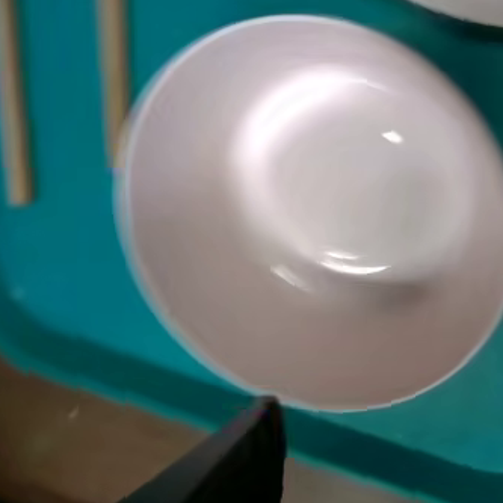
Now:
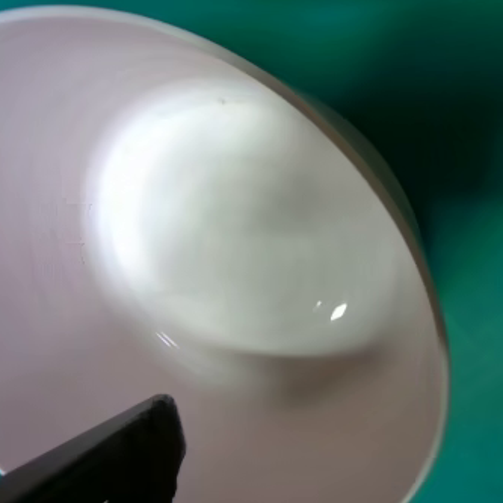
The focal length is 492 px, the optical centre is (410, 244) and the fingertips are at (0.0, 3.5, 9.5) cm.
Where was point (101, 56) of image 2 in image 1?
[309, 45]
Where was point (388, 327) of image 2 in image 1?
[431, 278]
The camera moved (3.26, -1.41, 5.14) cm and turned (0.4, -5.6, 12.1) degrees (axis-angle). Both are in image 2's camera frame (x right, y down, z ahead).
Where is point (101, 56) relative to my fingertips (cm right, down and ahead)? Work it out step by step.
In image 1: (309, 45)
Lens distortion: small
With the camera's turn undone = (309, 45) rotated by (-0.4, 5.6, -12.1) degrees = (320, 73)
Parallax in x = 320 − 101 = 219 px
Pixels from centre = 320 − 410 = -90 px
Depth = (focal length × move right − pixels from centre × move ahead) / parallax = (492 × 3.26 − (-90) × 5.14) / 219 = (1603.92 − (-462.6)) / 219 = 2066.52 / 219 = 9.4 cm
Right of the camera = (x − centre x) × depth / focal length = (101 − 410) × 9.4 / 492 = -5.9 cm
Down from the camera = (y − centre y) × depth / focal length = (56 − 244) × 9.4 / 492 = -3.6 cm
From the fingertips = (right, down, depth) − fingertips = (-5.9, -3.6, 9.4) − (0.0, 3.5, 9.5) = (-5.9, -7.1, -0.1) cm
Is that point where the fingertips would close? no
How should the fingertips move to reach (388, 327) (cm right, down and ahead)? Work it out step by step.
In image 1: (431, 278)
Lens distortion: small
With the camera's turn undone = (431, 278) rotated by (-0.4, 5.6, -12.1) degrees = (486, 271)
Parallax in x = 486 − 388 = 98 px
Pixels from centre = 486 − 410 = 76 px
Depth = (focal length × move right − pixels from centre × move ahead) / parallax = (492 × 3.26 − 76 × 5.14) / 98 = (1603.92 − 390.64) / 98 = 1213.28 / 98 = 12.4 cm
Right of the camera = (x − centre x) × depth / focal length = (388 − 410) × 12.4 / 492 = -0.6 cm
Down from the camera = (y − centre y) × depth / focal length = (327 − 244) × 12.4 / 492 = 2.1 cm
From the fingertips = (right, down, depth) − fingertips = (-0.6, 2.1, 12.4) − (0.0, 3.5, 9.5) = (-0.6, -1.4, 2.9) cm
Is that point where the fingertips would close? no
